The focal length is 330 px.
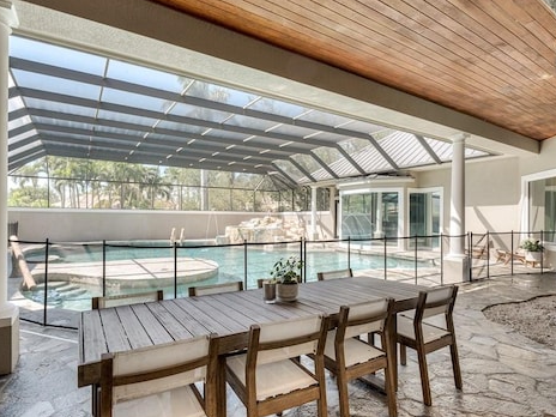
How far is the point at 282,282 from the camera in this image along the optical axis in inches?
103

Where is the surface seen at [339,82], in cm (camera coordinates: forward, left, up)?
(437, -78, 163)

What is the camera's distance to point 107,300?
2.34 metres

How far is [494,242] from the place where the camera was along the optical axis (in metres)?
10.5

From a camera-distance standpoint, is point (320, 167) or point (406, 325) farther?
point (320, 167)

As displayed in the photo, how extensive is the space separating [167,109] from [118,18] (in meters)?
4.70

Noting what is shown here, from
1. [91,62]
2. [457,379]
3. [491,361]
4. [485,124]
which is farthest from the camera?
[485,124]

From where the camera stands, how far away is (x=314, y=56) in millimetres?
4037

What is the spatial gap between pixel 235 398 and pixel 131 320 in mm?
1122

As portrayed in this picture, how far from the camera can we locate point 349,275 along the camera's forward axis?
3.72 meters

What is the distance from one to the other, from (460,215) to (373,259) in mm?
4724

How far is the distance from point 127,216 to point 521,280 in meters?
15.7

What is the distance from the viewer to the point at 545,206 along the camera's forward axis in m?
9.28

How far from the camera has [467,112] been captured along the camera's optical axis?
21.4ft

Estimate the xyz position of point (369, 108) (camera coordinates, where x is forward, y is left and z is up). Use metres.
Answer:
(4.99, -1.34, 1.47)

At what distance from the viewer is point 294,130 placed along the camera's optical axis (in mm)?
9516

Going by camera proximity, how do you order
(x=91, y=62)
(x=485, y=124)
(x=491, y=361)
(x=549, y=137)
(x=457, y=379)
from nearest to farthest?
(x=457, y=379), (x=491, y=361), (x=91, y=62), (x=485, y=124), (x=549, y=137)

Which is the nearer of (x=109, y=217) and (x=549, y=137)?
(x=549, y=137)

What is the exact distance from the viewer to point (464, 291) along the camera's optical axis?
20.5 feet

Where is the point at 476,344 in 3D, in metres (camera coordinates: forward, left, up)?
(3.72, -2.17, -1.50)

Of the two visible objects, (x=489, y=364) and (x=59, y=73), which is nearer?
(x=489, y=364)

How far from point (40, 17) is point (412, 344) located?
404 centimetres

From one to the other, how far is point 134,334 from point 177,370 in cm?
50
